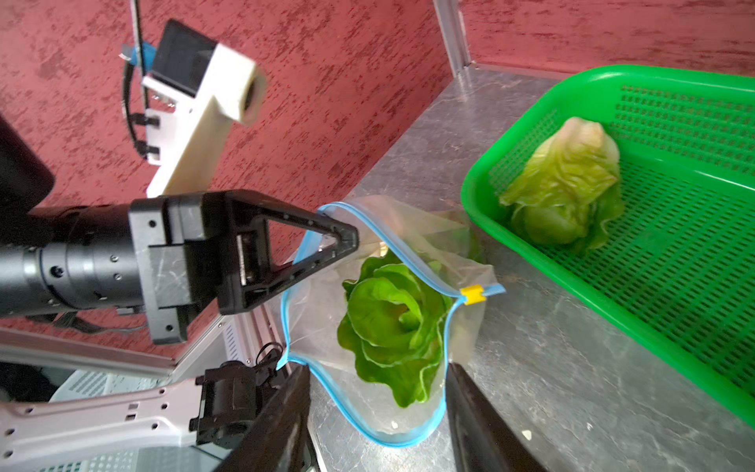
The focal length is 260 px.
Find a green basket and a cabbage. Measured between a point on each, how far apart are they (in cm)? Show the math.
Green basket: pixel (669, 279), depth ≈ 28.8 cm
Cabbage: pixel (562, 202), depth ≈ 27.7 cm
Offset in the image plane ≈ 14.7 cm
Depth offset = 28.8 - 27.7 = 1.1 cm
Distance = √(offset in the image plane² + depth offset²) = √(14.7² + 1.1²) = 14.7 cm
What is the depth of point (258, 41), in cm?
45.1
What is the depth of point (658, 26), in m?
0.37
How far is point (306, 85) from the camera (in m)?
0.52
